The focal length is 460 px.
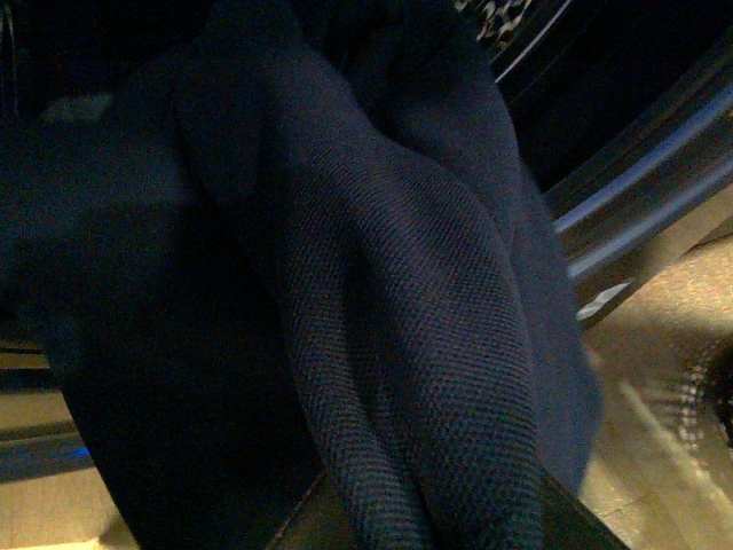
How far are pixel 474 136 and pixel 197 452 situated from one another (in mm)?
103

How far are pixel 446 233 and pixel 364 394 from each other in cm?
3.0

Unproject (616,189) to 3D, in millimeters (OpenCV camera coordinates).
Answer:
(127, -47, 230)

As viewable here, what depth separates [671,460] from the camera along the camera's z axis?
1.813 feet

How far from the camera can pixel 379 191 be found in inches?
3.04

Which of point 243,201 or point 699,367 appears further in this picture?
point 699,367

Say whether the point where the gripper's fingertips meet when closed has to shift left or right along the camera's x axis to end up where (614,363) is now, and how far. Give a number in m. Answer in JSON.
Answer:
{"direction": "right", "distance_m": 0.318}

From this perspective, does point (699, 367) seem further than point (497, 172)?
Yes

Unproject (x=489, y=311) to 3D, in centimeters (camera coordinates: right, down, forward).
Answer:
(1.9, 0.5, 7.0)

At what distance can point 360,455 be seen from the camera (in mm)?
66

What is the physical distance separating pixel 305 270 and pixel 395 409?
0.026 m

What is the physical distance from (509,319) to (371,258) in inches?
0.92

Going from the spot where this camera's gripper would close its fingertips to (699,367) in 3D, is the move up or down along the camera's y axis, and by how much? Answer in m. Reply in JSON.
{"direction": "down", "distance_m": 0.095}

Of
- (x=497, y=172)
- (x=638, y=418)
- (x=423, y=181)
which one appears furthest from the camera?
(x=638, y=418)

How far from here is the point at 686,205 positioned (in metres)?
0.261

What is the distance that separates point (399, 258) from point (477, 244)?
0.051 ft

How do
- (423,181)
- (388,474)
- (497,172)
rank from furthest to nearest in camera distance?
(497,172) > (423,181) > (388,474)

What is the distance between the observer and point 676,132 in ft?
0.663

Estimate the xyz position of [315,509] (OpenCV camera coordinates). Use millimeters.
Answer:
(-7, 30, 59)

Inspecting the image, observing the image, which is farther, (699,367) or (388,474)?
(699,367)

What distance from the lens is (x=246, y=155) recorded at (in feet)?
0.337

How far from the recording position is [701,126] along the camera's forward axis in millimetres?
201

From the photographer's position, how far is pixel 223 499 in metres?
0.107

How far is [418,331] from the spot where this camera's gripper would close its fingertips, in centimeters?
3.9

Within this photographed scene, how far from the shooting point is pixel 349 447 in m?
0.063

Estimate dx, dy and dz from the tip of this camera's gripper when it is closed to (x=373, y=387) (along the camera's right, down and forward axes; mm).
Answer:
(-9, -3, -35)

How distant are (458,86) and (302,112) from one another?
52 millimetres
